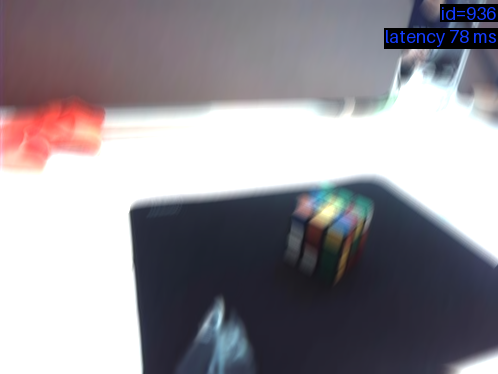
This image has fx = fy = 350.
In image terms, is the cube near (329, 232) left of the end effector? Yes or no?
No.
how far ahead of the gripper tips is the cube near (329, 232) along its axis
0.189 m.
